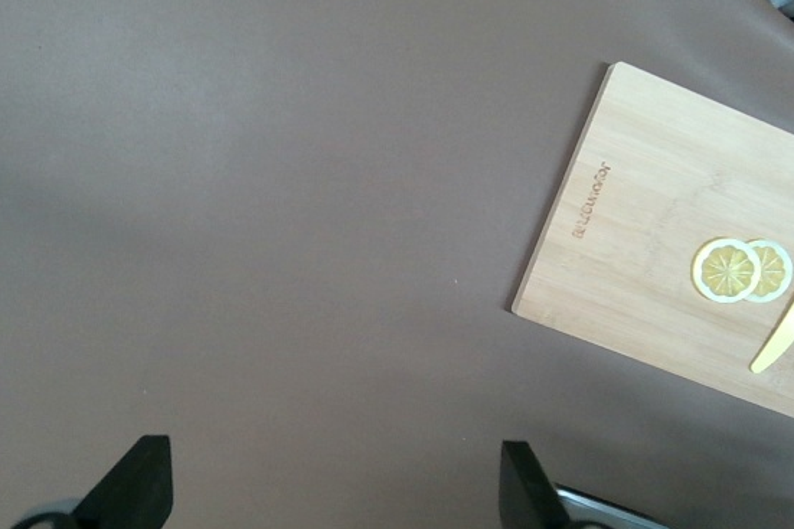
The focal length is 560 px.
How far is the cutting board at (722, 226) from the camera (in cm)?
50.9
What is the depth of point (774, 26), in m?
0.500
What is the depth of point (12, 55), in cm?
47.6
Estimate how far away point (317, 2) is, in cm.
48.3
